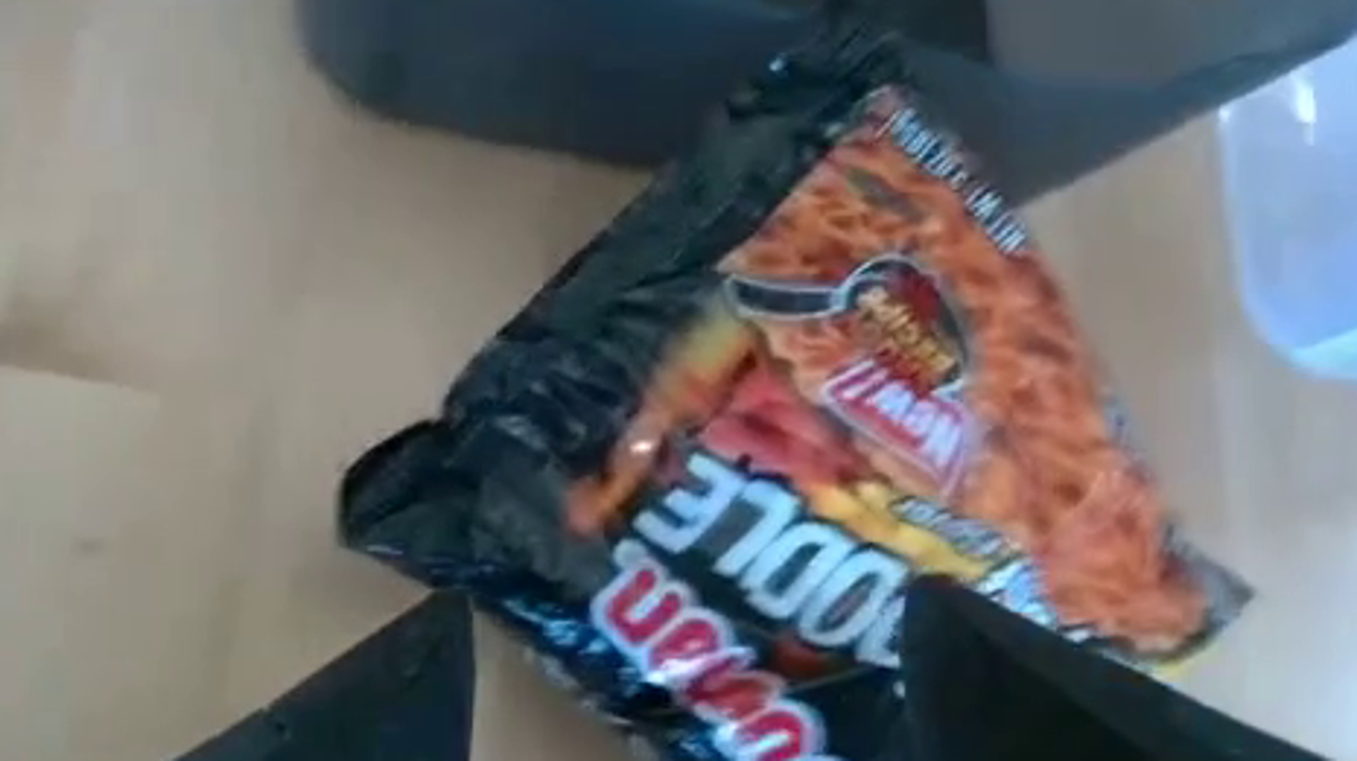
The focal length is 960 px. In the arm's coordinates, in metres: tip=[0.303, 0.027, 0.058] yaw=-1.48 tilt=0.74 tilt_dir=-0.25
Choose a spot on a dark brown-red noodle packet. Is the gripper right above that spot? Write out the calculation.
Dark brown-red noodle packet: pixel (827, 514)
Going straight down, the gripper lands at: (594, 676)
Gap right in the picture ≈ 0.031 m
Gap up in the picture ≈ 0.022 m
Picture right, in the arm's axes = (cos(yaw), sin(yaw)) = (cos(-1.48), sin(-1.48)) = (0.091, -0.996)
Picture up, in the arm's axes = (-sin(yaw), cos(yaw)) = (0.996, 0.091)
Move = gap right * picture right + gap up * picture up = 0.031 * (0.091, -0.996) + 0.022 * (0.996, 0.091) = (0.025, -0.029) m
New position = tip + move = (0.303, 0.027) + (0.025, -0.029) = (0.328, -0.002) m
Length of the move = sqrt(0.025^2 + (-0.029)^2) = 0.038 m
Lined up (within 0.02 m)? 0.038 >= 0.02, so no
